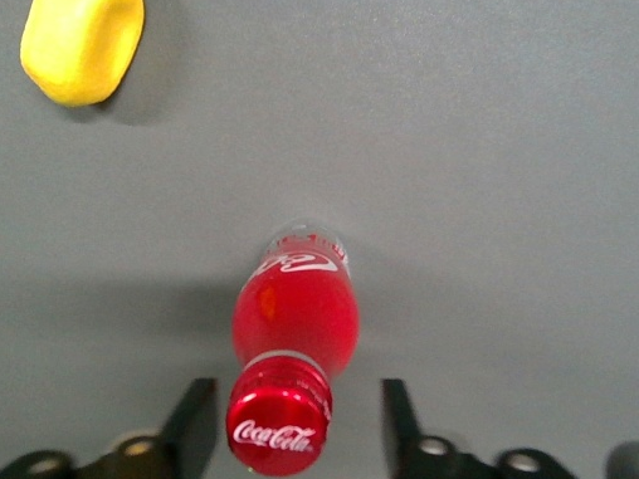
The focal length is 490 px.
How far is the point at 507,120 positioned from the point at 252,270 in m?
0.179

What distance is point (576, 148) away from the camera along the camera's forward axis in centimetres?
29.0

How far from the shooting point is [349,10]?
0.274 m

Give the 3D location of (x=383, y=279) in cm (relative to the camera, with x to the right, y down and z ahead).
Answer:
(4.0, 2.5, 30.3)

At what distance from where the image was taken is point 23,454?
0.321 m

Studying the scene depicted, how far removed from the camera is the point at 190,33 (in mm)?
275

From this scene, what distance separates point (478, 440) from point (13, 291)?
31.6 cm

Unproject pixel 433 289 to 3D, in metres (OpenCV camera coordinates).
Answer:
(0.071, 0.032, 0.304)

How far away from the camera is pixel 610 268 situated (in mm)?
303

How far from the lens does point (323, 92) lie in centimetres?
28.2

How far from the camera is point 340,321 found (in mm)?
172

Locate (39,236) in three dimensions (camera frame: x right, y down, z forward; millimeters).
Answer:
(-171, -2, 295)

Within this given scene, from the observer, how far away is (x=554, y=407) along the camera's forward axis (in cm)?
32.0

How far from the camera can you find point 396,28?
0.276 metres

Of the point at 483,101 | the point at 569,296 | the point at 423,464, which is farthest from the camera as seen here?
the point at 569,296

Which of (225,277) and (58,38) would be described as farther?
(225,277)

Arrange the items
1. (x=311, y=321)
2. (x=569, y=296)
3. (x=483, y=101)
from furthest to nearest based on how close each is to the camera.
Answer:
(x=569, y=296)
(x=483, y=101)
(x=311, y=321)

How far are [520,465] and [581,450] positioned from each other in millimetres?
286

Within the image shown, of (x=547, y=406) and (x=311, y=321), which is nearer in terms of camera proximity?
(x=311, y=321)

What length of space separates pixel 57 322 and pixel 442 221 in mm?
249

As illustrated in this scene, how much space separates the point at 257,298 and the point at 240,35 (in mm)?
171

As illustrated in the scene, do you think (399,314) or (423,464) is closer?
(423,464)

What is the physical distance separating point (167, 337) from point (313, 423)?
21.2 centimetres
